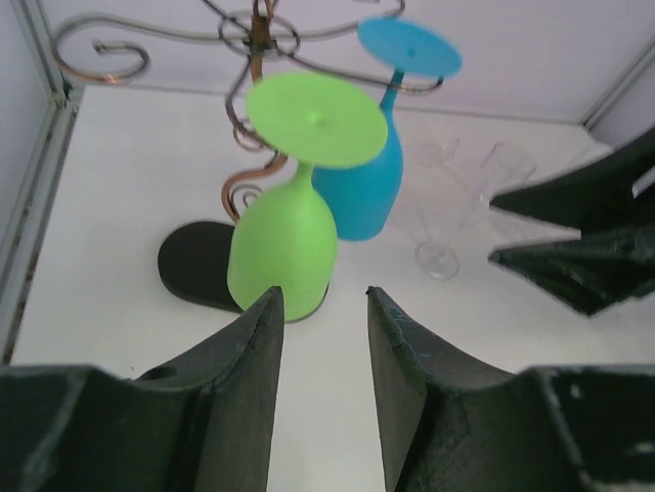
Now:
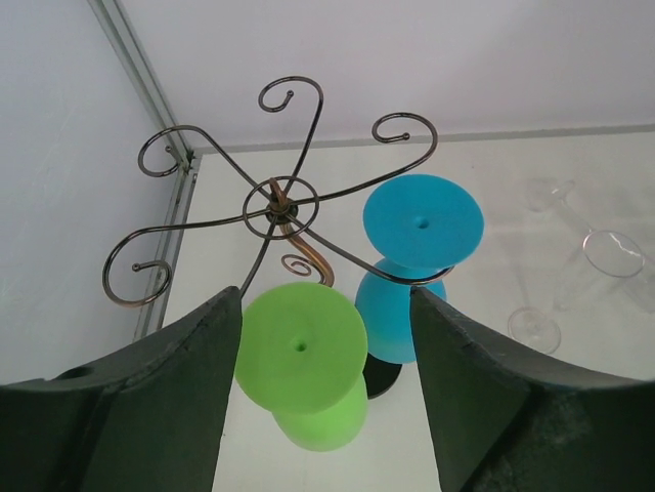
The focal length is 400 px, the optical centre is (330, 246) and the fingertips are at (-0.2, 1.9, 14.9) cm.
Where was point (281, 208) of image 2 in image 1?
[264, 34]
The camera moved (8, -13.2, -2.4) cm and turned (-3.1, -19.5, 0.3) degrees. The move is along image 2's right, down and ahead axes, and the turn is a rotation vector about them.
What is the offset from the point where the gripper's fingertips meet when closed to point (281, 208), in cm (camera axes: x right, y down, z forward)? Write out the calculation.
Match in image 1: (264, 34)
Lens distortion: small
Without the rotation = (264, 34) rotated by (3.1, 19.5, -0.3) degrees = (400, 5)
Disparity in y = 5 - 208 = -203 px
Pixels from centre = 5 - 246 = -241 px
Depth = (focal length * move down - pixels from centre * move ahead) / disparity = (400 * (-13.2) - (-241) * (-2.4)) / (-203) = (-5280 - 578.4) / (-203) = -5858.4 / (-203) = 28.9 cm
Right of the camera = (x - centre x) * depth / focal length = (281 - 330) * 28.9 / 400 = -3.5 cm
Down from the camera = (y - centre y) * depth / focal length = (208 - 246) * 28.9 / 400 = -2.7 cm
From the fingertips = (right, down, depth) - fingertips = (-3.5, -2.7, 28.9) - (-0.2, 1.9, 14.9) = (-3.3, -4.6, 14.0) cm
Would the fingertips close on that exact spot? no
